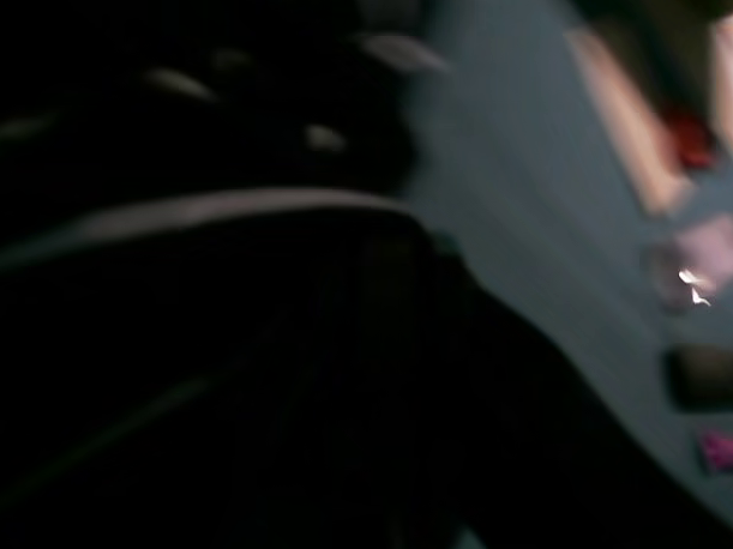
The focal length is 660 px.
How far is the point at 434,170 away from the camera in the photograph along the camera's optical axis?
274mm

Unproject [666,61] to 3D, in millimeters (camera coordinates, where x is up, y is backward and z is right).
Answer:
(166, -510, 236)

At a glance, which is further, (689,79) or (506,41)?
(689,79)

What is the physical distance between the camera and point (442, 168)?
28.1 centimetres

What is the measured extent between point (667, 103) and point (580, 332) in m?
0.25

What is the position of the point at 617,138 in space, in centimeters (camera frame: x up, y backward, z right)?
(8.7, -41.8, 16.2)

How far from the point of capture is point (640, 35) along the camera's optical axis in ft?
1.60

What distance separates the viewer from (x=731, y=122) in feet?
1.92

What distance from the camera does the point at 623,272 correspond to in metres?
0.38

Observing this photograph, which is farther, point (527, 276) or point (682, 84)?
point (682, 84)

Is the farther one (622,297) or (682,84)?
(682,84)

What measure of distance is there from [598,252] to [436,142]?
0.14m

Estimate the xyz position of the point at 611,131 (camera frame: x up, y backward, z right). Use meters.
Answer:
(0.091, -0.414, 0.156)

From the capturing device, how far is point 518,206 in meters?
0.32

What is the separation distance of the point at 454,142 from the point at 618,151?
0.578 feet

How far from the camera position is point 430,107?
0.28 metres

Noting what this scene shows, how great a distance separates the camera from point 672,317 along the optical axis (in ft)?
1.37

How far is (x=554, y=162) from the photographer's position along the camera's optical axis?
355 millimetres

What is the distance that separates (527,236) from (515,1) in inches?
5.38

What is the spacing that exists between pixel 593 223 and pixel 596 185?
2.8 cm

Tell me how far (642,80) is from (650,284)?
0.519ft
